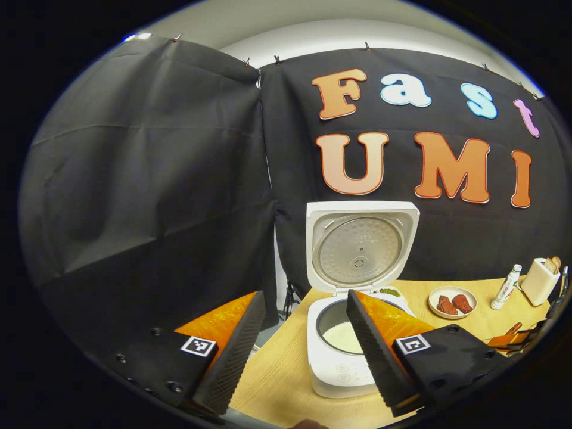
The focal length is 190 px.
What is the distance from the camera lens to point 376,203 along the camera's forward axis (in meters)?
0.345

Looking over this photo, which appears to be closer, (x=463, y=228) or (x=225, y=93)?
(x=463, y=228)

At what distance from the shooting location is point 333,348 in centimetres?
25.4

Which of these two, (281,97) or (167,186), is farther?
(281,97)

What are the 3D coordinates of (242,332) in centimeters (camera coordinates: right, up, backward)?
(-2.7, -7.6, -8.8)

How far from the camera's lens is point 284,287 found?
1.187 metres

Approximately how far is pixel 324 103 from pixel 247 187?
1.984ft

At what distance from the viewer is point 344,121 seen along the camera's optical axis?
74.7 centimetres

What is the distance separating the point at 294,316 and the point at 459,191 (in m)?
0.817

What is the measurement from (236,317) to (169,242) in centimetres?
54.3

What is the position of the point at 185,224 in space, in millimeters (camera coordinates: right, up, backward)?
(-340, -36, -580)

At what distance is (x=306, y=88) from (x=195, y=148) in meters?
0.672

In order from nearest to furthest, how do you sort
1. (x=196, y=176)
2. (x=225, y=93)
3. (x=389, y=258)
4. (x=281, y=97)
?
1. (x=389, y=258)
2. (x=196, y=176)
3. (x=225, y=93)
4. (x=281, y=97)

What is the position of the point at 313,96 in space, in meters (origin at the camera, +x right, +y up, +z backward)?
(0.126, 0.685, -0.790)

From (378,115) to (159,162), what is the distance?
85.9cm

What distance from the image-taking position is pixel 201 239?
2.100 ft

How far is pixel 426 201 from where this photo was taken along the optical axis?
24.18 inches

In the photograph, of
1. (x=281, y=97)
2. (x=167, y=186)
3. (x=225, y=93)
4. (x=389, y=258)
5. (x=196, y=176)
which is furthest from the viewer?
(x=281, y=97)

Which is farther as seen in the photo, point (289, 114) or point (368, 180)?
point (289, 114)

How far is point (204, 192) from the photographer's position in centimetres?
65.1

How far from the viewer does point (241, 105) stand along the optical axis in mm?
802

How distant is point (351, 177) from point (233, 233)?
588mm

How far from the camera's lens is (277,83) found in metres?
0.872
